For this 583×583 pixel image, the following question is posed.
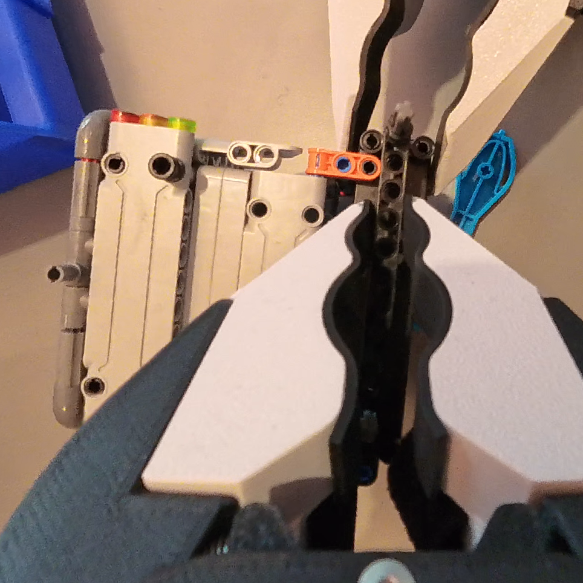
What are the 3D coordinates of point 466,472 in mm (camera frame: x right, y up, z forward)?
(25, -25, 66)

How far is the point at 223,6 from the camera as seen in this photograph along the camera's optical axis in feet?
0.789

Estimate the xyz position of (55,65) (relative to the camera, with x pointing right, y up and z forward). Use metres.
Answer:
(-0.095, 0.097, 0.224)

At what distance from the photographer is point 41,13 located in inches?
8.97

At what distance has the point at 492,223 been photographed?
0.697 ft

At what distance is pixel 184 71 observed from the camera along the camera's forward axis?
0.247 metres

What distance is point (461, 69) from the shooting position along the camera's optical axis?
21.2 cm

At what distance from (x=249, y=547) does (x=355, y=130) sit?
12.7 cm

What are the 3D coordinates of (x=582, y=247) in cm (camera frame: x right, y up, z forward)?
(13.6, 2.0, 20.2)

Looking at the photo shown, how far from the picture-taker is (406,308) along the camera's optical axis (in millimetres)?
139

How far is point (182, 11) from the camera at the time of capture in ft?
0.807

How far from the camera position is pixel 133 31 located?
0.830ft

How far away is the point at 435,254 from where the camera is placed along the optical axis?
0.102 metres
